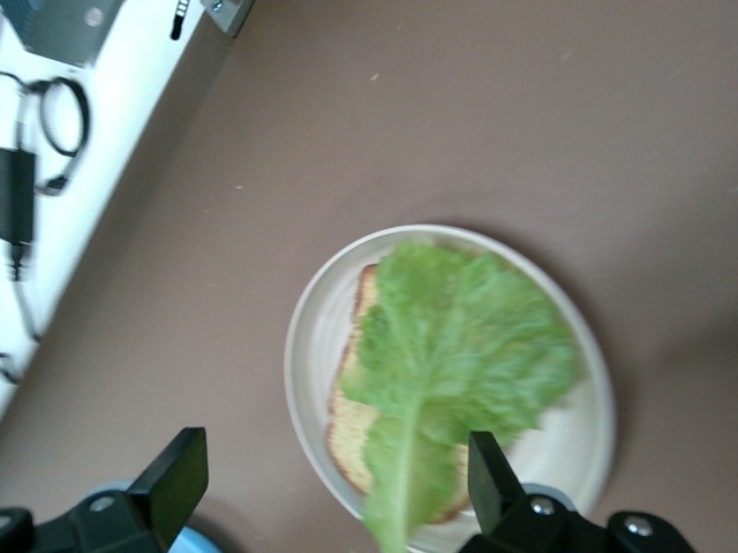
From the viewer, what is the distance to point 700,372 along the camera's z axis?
0.693 feet

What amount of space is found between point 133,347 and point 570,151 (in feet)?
1.422

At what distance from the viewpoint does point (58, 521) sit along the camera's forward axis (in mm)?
105

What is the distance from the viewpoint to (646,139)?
0.215 meters

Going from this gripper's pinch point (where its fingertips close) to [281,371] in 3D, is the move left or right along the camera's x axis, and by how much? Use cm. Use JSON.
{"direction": "left", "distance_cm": 6.0}

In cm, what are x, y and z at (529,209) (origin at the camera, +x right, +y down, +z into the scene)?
(8.7, -3.8, 24.6)

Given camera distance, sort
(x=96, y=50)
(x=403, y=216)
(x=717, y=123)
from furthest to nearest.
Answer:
(x=96, y=50)
(x=403, y=216)
(x=717, y=123)

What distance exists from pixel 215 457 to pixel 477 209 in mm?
318

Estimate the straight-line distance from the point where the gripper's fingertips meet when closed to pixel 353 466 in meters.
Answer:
0.120

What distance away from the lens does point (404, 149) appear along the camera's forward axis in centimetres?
28.2

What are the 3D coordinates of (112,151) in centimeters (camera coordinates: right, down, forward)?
(-26.6, -13.0, 45.3)

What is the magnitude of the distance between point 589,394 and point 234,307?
0.271 metres

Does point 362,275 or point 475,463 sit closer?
point 475,463

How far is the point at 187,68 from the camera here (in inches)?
14.89

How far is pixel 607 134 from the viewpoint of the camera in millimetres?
223

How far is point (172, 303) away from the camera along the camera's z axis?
1.357ft

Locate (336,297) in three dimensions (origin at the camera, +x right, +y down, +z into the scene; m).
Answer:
(-0.024, 0.013, 0.296)

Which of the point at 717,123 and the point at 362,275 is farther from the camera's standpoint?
the point at 362,275

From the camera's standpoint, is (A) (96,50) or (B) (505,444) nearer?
(B) (505,444)

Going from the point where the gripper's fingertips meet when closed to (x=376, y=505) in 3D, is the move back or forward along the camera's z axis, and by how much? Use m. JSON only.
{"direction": "forward", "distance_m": 0.076}

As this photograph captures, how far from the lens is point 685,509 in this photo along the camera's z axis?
0.717ft

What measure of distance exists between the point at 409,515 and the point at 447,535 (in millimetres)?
54

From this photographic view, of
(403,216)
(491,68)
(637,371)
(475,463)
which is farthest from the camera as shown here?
(403,216)

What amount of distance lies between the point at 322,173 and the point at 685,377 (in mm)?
245

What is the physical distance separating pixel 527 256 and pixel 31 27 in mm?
496

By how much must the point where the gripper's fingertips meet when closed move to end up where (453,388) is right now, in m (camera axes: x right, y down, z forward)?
(0.053, -0.003, 0.064)

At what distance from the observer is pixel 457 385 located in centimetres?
22.7
